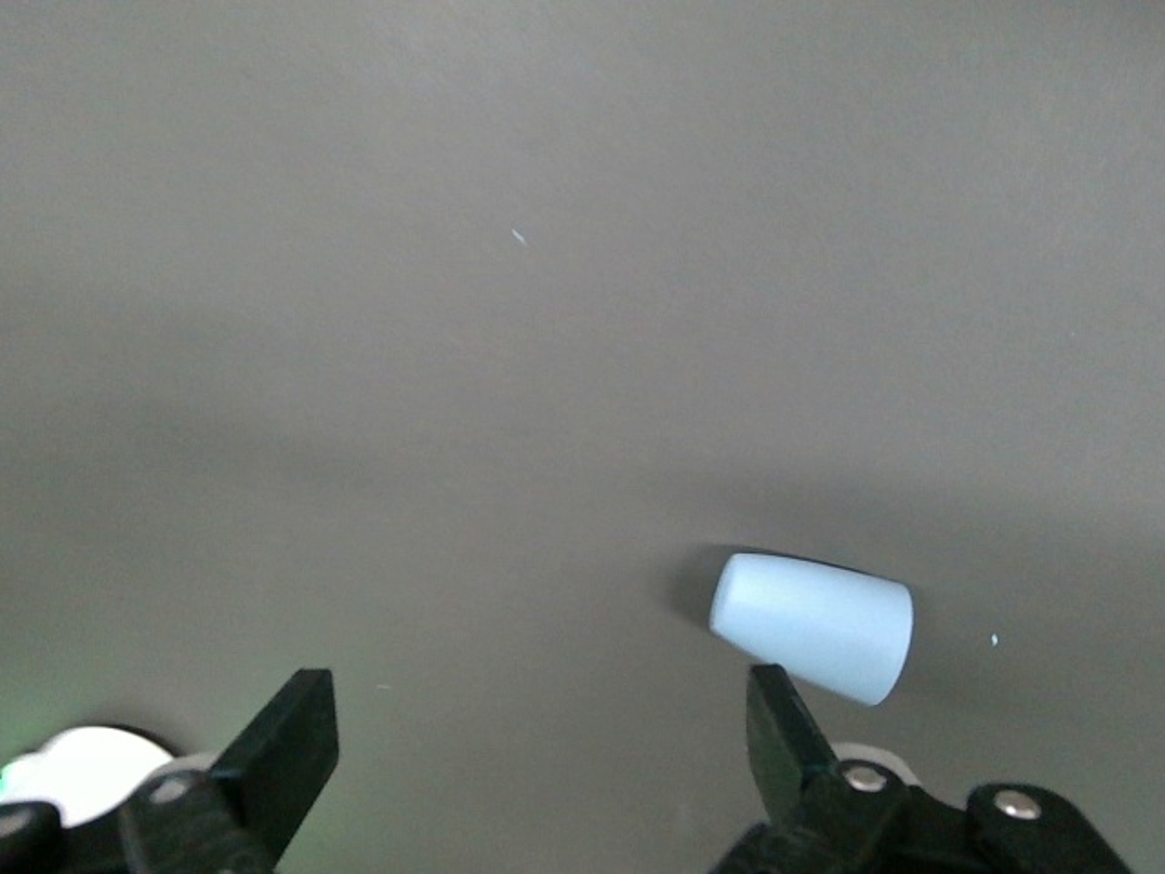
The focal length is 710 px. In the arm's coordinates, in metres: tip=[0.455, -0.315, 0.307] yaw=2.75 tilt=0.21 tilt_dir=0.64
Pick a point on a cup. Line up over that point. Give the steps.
Cup: at (814, 625)
Where the gripper would land: (622, 418)
Error right in the picture ≈ 0.118 m
Error up in the picture ≈ -0.113 m
Picture right, in the arm's axes = (cos(yaw), sin(yaw)) = (cos(2.75), sin(2.75)) = (-0.924, 0.382)
Picture up, in the arm's axes = (-sin(yaw), cos(yaw)) = (-0.382, -0.924)
Move = error right × picture right + error up × picture up = 0.118 × (-0.924, 0.382) + (-0.113) × (-0.382, -0.924) = (-0.066, 0.149) m
Target = tip + move = (0.455, -0.315) + (-0.066, 0.149) = (0.389, -0.166) m
Distance to move = √((-0.066)² + 0.149²) = 0.163 m
Lined up before the move (within 0.02 m)? 0.163 ≥ 0.02, so no
